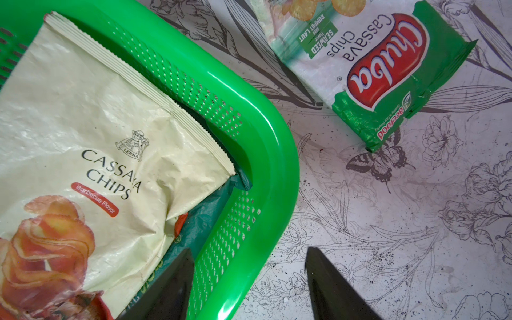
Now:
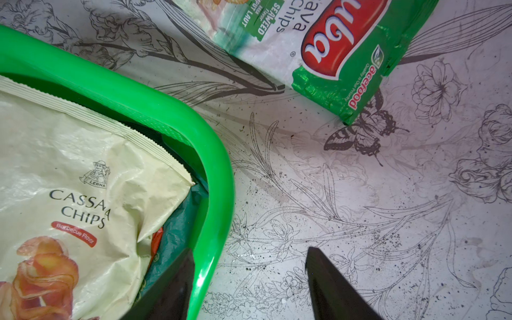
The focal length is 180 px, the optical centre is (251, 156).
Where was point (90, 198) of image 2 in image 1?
[120, 166]
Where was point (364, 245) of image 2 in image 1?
[363, 259]
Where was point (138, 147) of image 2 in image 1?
[183, 127]
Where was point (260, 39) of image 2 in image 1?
[311, 57]
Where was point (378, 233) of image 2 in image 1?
[377, 250]
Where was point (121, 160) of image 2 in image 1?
[163, 135]
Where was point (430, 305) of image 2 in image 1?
[407, 318]
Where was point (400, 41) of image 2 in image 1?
[424, 92]
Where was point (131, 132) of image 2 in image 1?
[178, 110]
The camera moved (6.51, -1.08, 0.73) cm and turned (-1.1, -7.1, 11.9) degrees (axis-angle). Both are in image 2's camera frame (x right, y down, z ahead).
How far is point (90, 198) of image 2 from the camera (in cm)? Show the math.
In image 1: (120, 166)
Lens distortion: small
With the camera's turn undone = (120, 166) rotated by (1.1, 7.1, -11.9) degrees = (156, 184)
Shift in x = 156 - 90 = 66 px
Pixels from centre = 156 - 251 = -95 px
Depth = (focal length × move right - pixels from centre × move ahead) / shift = (180 × 6.51 - (-95) × 0.73) / 66 = (1171.8 - (-69.35)) / 66 = 1241.15 / 66 = 18.8 cm
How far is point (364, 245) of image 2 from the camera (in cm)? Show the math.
In image 1: (363, 259)
Lens distortion: small, but non-square pixels can throw off triangulation
Depth by eye ≈ 20.4 cm
